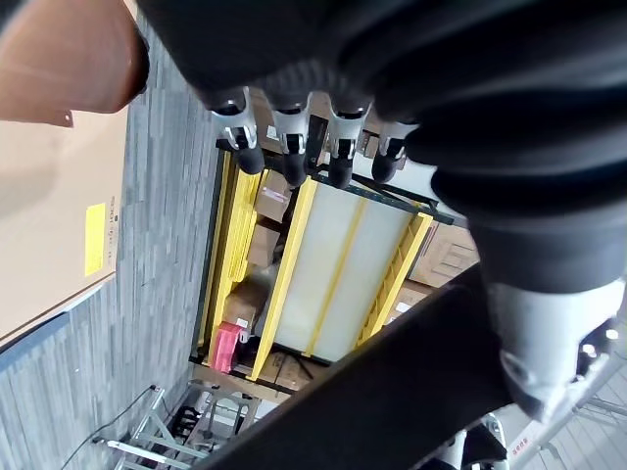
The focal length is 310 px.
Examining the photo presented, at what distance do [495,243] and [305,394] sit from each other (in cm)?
10.8

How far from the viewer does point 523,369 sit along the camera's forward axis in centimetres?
10.8

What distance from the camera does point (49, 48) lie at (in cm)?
24.4

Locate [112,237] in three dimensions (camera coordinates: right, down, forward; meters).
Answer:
(-0.305, -0.023, 0.437)

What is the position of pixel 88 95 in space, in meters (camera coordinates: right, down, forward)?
(-0.233, -0.158, 0.299)

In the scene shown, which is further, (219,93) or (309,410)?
(309,410)

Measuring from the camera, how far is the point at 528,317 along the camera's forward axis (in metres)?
0.090

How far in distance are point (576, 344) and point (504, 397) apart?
43mm

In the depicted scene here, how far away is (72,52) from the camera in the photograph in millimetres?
264

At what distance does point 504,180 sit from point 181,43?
0.080m

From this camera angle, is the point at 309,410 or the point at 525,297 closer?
the point at 525,297

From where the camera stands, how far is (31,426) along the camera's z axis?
1100mm

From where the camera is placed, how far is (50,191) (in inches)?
12.36

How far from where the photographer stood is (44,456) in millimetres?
1218

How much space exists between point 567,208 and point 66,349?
1.551 metres

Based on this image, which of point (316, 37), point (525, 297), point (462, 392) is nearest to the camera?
point (316, 37)

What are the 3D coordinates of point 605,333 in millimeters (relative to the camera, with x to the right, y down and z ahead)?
(93, 26, 100)

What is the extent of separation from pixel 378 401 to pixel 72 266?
42.3cm

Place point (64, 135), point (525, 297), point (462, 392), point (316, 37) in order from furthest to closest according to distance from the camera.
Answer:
point (64, 135) → point (462, 392) → point (525, 297) → point (316, 37)

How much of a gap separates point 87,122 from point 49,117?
0.055 meters

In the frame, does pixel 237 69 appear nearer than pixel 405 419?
Yes

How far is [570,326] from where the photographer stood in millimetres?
87

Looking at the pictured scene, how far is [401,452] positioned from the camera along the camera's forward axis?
129 millimetres
